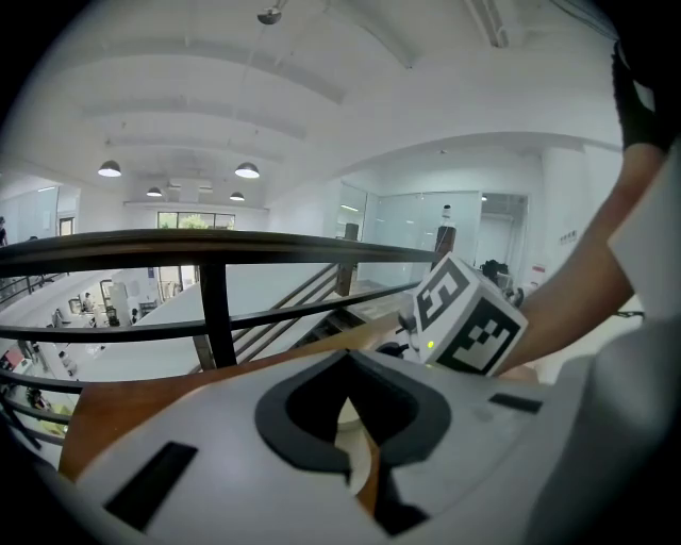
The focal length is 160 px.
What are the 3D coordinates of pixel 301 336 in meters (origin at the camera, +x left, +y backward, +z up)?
(0.561, -2.091, -0.877)

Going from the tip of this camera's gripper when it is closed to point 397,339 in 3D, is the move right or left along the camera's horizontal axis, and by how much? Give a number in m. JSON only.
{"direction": "right", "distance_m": 0.058}

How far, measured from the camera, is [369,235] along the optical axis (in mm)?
4166

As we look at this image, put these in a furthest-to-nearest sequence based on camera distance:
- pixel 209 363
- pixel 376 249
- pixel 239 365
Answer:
pixel 209 363 → pixel 376 249 → pixel 239 365

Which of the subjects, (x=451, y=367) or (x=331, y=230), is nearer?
(x=451, y=367)

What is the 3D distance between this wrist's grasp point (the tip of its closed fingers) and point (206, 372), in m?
0.368

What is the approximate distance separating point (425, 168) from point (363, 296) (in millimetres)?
3739

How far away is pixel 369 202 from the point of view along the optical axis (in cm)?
395.4

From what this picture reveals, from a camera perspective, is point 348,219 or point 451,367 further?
point 348,219

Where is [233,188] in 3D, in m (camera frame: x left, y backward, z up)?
(3.663, -4.449, 2.840)

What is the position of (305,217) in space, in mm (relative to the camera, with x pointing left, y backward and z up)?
(827, -3481, 1257)

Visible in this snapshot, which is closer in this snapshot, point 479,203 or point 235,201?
point 479,203

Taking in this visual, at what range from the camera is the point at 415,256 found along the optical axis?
0.904m

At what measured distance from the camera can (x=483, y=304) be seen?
7.6cm

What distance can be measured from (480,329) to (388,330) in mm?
507

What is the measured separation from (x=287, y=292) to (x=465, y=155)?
404.2 cm

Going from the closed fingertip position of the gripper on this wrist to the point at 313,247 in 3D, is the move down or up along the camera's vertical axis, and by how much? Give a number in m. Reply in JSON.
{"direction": "up", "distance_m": 0.126}

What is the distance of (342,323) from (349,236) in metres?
1.276

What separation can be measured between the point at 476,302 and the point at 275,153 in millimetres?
5193

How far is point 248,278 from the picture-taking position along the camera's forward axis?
1684 mm

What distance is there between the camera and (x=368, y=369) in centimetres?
8.0

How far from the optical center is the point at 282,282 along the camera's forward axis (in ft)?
6.476

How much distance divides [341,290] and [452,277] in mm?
2446

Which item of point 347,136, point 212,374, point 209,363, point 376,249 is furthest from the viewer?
point 347,136

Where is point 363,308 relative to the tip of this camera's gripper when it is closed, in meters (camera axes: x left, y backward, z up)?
(-0.330, -2.450, -0.515)

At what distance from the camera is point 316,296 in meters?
2.290

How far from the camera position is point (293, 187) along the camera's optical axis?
365.0 centimetres
